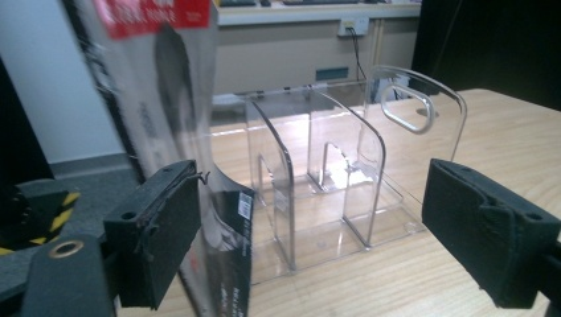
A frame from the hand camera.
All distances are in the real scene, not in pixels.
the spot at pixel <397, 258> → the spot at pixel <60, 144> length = 170.8 cm
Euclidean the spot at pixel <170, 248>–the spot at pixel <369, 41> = 185.9 cm
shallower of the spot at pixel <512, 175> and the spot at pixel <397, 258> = the spot at pixel <397, 258>
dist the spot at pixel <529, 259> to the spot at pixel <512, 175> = 42.4 cm
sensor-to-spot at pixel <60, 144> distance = 144.6 cm
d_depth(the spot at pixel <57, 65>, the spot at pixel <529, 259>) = 121.5 cm
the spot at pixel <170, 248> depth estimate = 7.5 cm
